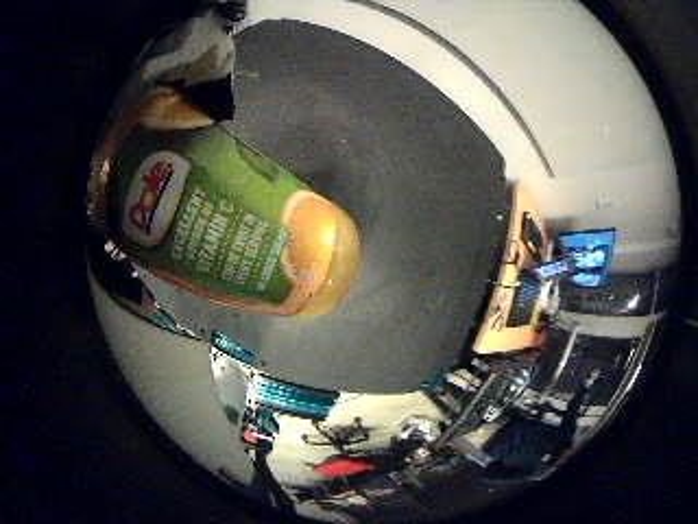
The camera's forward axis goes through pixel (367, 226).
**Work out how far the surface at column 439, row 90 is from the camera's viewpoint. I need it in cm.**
Approx. 49.0 cm.

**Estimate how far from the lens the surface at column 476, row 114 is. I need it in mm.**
Approx. 506 mm.

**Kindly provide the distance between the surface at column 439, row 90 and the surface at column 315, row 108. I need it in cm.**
Approx. 46.4 cm.

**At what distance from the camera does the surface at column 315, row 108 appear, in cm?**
Approx. 31.6 cm.

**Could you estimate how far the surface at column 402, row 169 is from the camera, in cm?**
Approx. 36.8 cm.

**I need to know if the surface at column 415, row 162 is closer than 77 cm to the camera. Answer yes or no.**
Yes.

